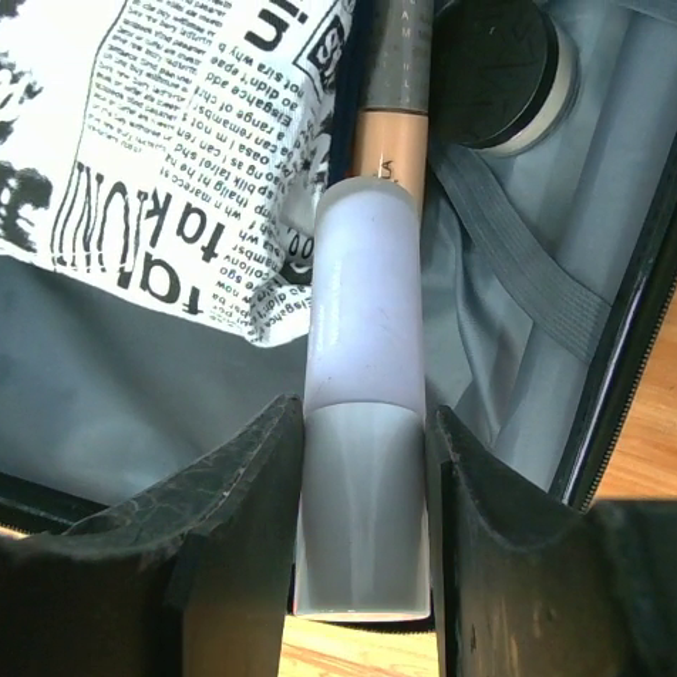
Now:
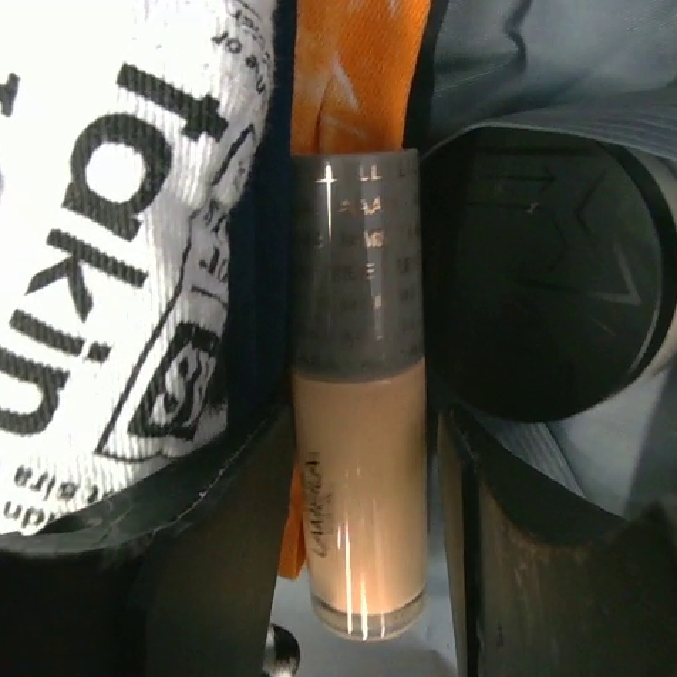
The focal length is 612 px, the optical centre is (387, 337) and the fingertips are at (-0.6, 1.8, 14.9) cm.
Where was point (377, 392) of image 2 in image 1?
[402, 119]
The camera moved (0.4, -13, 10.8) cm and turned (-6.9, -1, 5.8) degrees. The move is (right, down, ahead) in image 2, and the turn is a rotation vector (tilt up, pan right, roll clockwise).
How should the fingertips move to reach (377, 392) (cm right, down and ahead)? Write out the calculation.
In image 1: (402, 119)
Lens distortion: small
With the camera's turn undone = (402, 119) rotated by (6.9, 1, -5.8) degrees = (387, 31)
Disparity in y = 31 − 392 = -361 px
Pixels from centre = 31 − 337 = -306 px
Depth = (focal length × move down − pixels from centre × move ahead) ÷ disparity = (612 × (-13) − (-306) × 10.8) ÷ (-361) = (-7956 − (-3304.8)) ÷ (-361) = -4651.2 ÷ (-361) = 12.9 cm
Right of the camera = (x − centre x) × depth ÷ focal length = (377 − 387) × 12.9 ÷ 612 = -0.2 cm
Down from the camera = (y − centre y) × depth ÷ focal length = (392 − 337) × 12.9 ÷ 612 = 1.2 cm
Offset = (right, down, depth) − fingertips = (-0.2, 1.2, 12.9) − (-0.6, 1.8, 14.9) = (0.4, -0.6, -2.0) cm
If I closed now, would that point be between the fingertips? no
